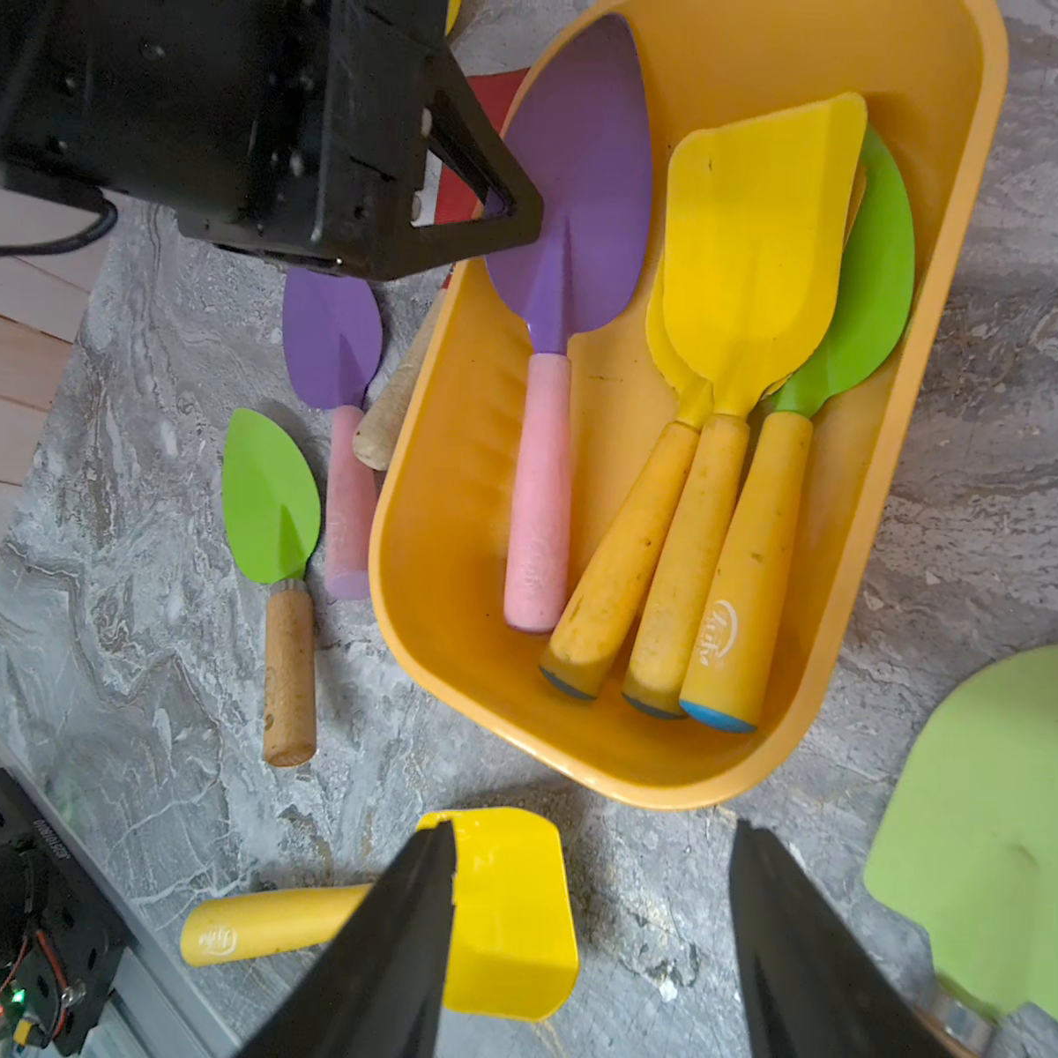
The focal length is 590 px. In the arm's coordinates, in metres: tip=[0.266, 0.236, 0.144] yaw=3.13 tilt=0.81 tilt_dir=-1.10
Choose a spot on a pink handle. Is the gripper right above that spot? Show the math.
Pink handle: at (539, 534)
Spot straight below the gripper: (715, 788)
Offset right in the image ≈ -0.077 m
Offset up in the image ≈ 0.076 m
Image right, in the arm's axes = (cos(yaw), sin(yaw)) = (cos(3.13), sin(3.13)) = (-1.000, 0.012)
Image up, in the arm's axes = (-sin(yaw), cos(yaw)) = (-0.012, -1.000)
Move = offset right × image right + offset up × image up = -0.077 × (-1.000, 0.012) + 0.076 × (-0.012, -1.000) = (0.076, -0.077) m
New position = tip + move = (0.266, 0.236) + (0.076, -0.077) = (0.342, 0.159) m
Length of the move = √(0.076² + (-0.077)²) = 0.108 m
Lined up (within 0.02 m)? 0.108 ≥ 0.02, so no
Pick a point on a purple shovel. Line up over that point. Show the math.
Purple shovel: at (569, 277)
Spot straight below the gripper: (715, 788)
Offset right in the image ≈ -0.059 m
Offset up in the image ≈ 0.171 m
Image right, in the arm's axes = (cos(yaw), sin(yaw)) = (cos(3.13), sin(3.13)) = (-1.000, 0.012)
Image up, in the arm's axes = (-sin(yaw), cos(yaw)) = (-0.012, -1.000)
Move = offset right × image right + offset up × image up = -0.059 × (-1.000, 0.012) + 0.171 × (-0.012, -1.000) = (0.057, -0.172) m
New position = tip + move = (0.266, 0.236) + (0.057, -0.172) = (0.323, 0.064) m
Length of the move = √(0.057² + (-0.172)²) = 0.181 m
Lined up already (within 0.02 m)? 0.181 ≥ 0.02, so no
